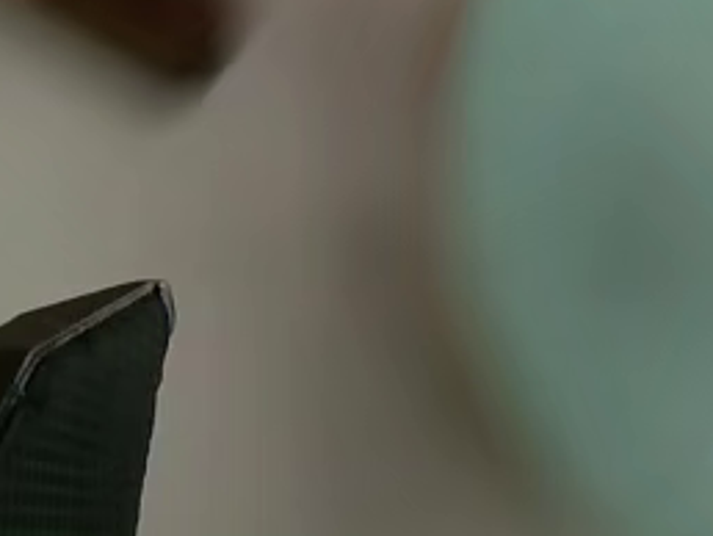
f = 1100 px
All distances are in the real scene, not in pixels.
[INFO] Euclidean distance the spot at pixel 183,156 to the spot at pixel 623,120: 8.2cm
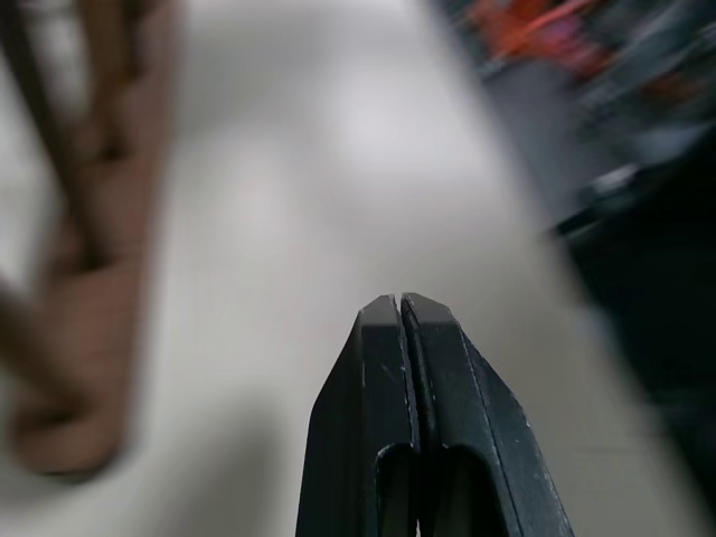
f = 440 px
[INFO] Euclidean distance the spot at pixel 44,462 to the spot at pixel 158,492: 2.5cm
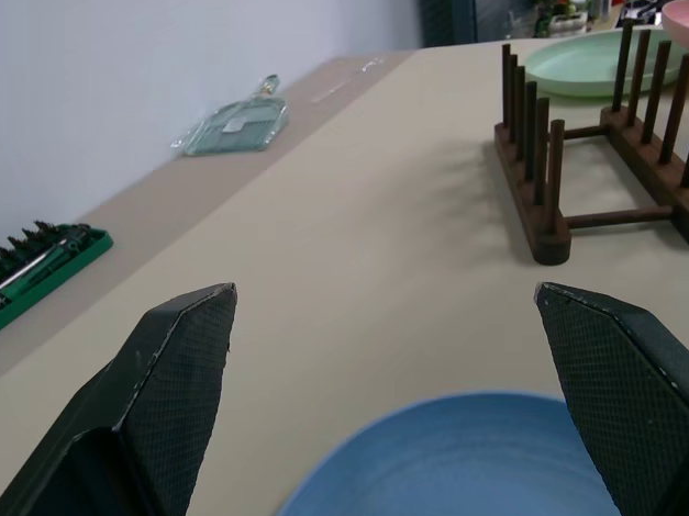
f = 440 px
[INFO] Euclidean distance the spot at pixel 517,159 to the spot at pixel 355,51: 72.0cm
